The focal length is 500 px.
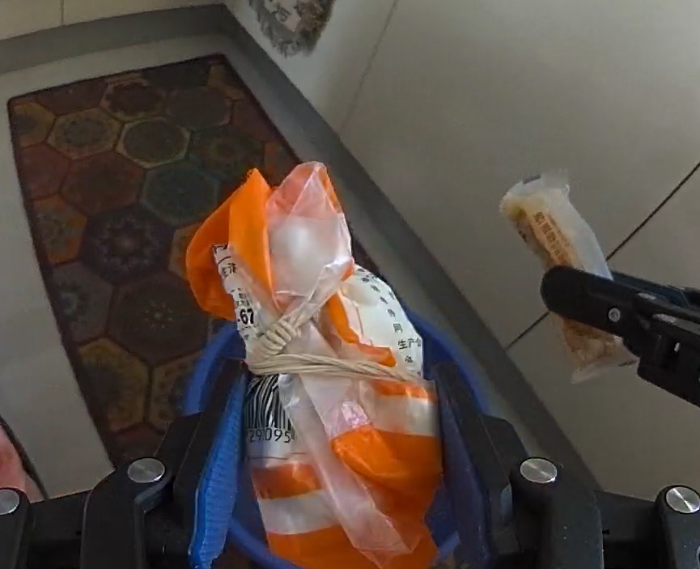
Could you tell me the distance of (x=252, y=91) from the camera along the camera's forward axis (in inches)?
37.27

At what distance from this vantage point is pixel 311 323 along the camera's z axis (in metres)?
0.112

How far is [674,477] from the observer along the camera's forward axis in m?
0.478

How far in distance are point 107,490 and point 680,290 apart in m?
0.198

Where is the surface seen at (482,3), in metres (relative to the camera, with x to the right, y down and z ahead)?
(0.152, -0.314, 0.485)

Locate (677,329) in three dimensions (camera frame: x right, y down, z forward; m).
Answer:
(0.085, 0.013, 0.110)

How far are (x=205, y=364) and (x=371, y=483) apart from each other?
0.291m

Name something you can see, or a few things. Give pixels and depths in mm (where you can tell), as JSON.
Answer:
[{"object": "orange bag", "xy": [332, 401], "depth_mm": 103}, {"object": "bin", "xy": [209, 363]}]

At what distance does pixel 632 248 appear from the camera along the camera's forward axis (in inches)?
17.95

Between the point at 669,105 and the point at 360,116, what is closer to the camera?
the point at 669,105

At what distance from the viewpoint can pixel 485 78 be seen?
20.68 inches

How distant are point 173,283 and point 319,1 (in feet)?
1.545

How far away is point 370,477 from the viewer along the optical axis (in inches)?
3.74

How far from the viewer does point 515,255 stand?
584mm

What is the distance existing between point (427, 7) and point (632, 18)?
0.267 m

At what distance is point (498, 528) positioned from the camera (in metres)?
0.069

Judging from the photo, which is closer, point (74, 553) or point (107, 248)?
point (74, 553)
